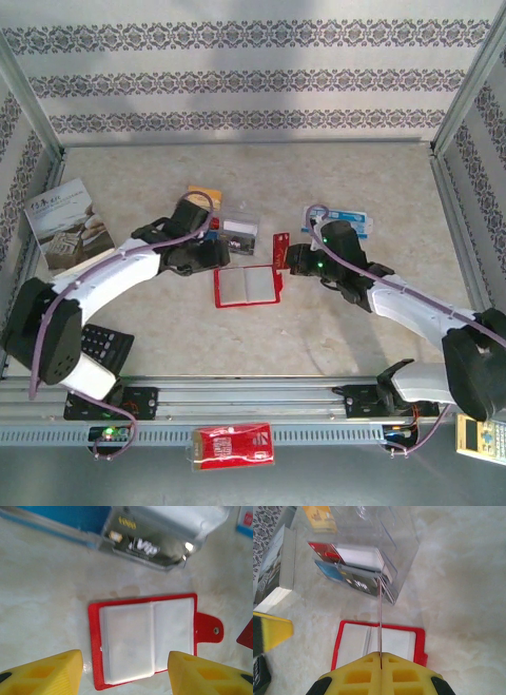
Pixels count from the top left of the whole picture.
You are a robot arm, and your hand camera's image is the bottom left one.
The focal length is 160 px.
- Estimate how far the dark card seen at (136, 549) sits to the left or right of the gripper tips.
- Best guess: 1.2 centimetres to the right.
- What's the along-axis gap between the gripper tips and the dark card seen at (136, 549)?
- 10.1 centimetres more.
